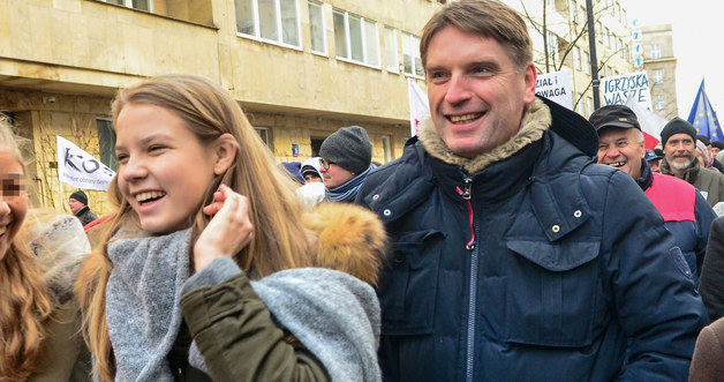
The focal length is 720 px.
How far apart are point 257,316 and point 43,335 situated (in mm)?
897

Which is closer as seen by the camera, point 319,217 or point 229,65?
point 319,217

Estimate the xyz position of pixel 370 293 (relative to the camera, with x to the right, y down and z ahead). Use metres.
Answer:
(0.03, 0.30, 2.11)

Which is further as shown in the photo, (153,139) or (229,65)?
(229,65)

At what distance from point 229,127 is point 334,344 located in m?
0.79

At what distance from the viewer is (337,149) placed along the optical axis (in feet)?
20.8

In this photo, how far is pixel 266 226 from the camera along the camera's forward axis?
7.22ft

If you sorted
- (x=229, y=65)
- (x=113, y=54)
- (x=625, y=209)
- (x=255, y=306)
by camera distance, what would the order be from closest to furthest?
(x=255, y=306) → (x=625, y=209) → (x=113, y=54) → (x=229, y=65)

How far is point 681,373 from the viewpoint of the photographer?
2135 mm

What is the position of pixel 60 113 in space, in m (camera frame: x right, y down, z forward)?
(-5.57, -1.43, 13.39)

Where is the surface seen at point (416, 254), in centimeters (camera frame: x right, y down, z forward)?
(19, 21, 245)

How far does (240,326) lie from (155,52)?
44.2 feet

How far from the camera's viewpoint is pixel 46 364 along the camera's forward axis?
234 cm

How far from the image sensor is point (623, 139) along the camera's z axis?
504 cm

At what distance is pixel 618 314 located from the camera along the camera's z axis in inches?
88.4

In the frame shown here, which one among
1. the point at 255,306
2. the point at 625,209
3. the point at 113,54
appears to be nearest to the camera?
the point at 255,306

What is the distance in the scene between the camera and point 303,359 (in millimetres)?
1906

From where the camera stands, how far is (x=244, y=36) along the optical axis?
16938mm

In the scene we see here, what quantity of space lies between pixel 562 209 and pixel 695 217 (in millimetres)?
2612

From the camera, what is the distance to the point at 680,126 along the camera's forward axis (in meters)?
7.34

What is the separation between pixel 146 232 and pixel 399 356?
3.09 feet

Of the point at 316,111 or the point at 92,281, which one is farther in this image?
the point at 316,111

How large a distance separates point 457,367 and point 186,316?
91cm
